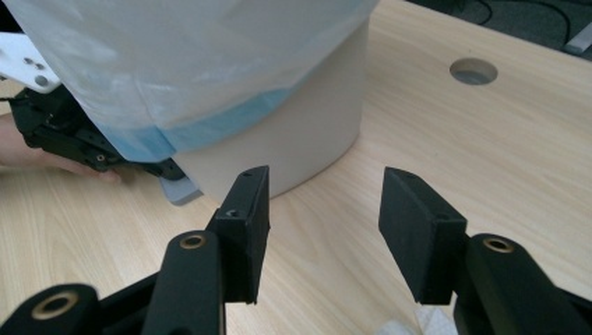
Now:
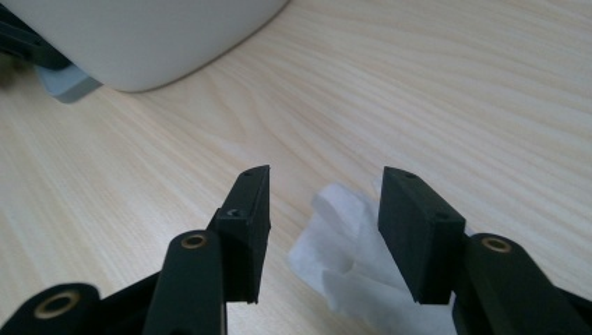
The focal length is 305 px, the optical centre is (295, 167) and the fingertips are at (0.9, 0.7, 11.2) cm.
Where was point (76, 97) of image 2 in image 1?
[184, 202]
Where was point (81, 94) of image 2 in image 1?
[189, 200]
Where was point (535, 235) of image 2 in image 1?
out of view
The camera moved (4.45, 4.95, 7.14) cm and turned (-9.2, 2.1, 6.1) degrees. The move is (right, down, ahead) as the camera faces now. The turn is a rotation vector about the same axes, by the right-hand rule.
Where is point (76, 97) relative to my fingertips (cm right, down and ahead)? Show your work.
Match in image 1: (184, 202)
Lens distortion: small
Without the rotation = (184, 202) rotated by (9.2, -2.1, -6.1) degrees = (174, 165)
Parallax in x = 174 − 76 = 98 px
Pixels from centre = 174 − 295 = -121 px
Depth = (focal length × move right − pixels from centre × move ahead) / parallax = (305 × 4.45 − (-121) × 7.14) / 98 = (1357.25 − (-863.94)) / 98 = 2221.19 / 98 = 22.7 cm
Right of the camera ≈ -16.5 cm
Down from the camera ≈ -5.3 cm
From the fingertips = (right, down, depth) − fingertips = (-16.5, -5.3, 22.7) − (0.9, 0.7, 11.2) = (-17.4, -6.0, 11.5) cm
Between the fingers? no
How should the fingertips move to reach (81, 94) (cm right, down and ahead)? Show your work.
Match in image 1: (189, 200)
Lens distortion: small
Without the rotation = (189, 200) rotated by (9.2, -2.1, -6.1) degrees = (179, 163)
Parallax in x = 179 − 81 = 98 px
Pixels from centre = 179 − 295 = -116 px
Depth = (focal length × move right − pixels from centre × move ahead) / parallax = (305 × 4.45 − (-116) × 7.14) / 98 = (1357.25 − (-828.24)) / 98 = 2185.49 / 98 = 22.3 cm
Right of the camera ≈ -15.8 cm
Down from the camera ≈ -5.4 cm
From the fingertips = (right, down, depth) − fingertips = (-15.8, -5.4, 22.3) − (0.9, 0.7, 11.2) = (-16.7, -6.1, 11.1) cm
Between the fingers? no
